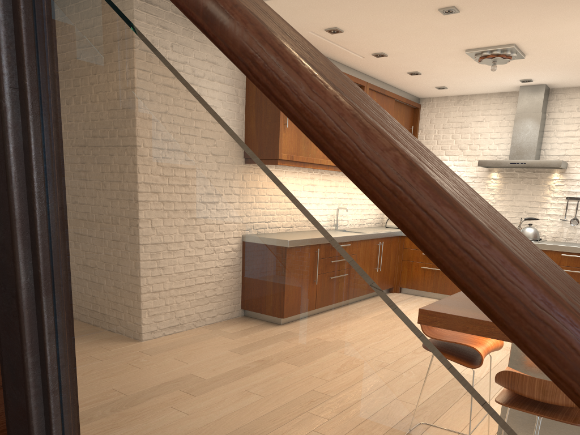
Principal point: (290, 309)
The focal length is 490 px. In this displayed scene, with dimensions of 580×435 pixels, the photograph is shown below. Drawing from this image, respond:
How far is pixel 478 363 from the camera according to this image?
2.56 meters

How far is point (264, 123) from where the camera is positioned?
4.91 meters

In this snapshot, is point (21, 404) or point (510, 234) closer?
point (510, 234)

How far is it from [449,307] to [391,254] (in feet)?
15.8

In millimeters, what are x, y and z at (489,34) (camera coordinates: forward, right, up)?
(4319, 1746, 2403)

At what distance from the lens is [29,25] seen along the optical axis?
64cm

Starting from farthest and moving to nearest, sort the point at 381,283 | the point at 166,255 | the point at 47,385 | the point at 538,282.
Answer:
the point at 381,283
the point at 47,385
the point at 166,255
the point at 538,282

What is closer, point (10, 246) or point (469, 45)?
point (10, 246)

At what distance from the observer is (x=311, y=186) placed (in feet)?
20.3

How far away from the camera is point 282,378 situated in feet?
1.60

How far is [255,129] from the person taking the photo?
16.4 feet

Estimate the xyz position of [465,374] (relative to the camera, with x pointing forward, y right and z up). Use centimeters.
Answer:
(409, 146, -53)

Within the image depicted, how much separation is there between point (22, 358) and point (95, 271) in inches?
8.2

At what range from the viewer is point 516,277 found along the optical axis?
30 centimetres

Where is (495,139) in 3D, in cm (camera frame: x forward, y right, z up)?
(674, 280, 232)

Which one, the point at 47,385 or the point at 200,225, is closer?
the point at 200,225

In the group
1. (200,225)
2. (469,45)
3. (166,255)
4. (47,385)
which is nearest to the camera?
(200,225)

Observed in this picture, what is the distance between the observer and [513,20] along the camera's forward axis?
12.9 feet

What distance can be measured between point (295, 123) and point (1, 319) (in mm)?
615

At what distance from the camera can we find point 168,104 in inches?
20.6

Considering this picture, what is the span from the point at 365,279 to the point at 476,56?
5.34m

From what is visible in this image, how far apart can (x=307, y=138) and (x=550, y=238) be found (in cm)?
362

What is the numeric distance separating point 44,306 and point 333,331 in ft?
1.61
